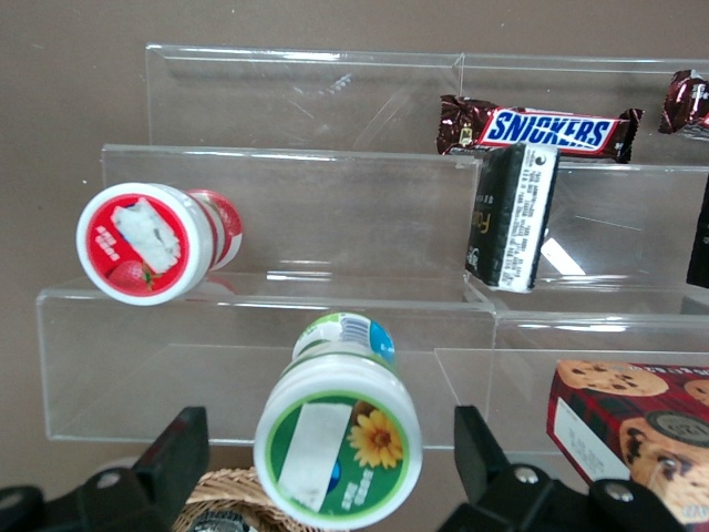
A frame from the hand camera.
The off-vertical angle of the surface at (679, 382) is 1°.
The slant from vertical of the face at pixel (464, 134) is 67°.
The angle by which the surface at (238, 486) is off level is 89°.
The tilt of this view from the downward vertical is 8°.
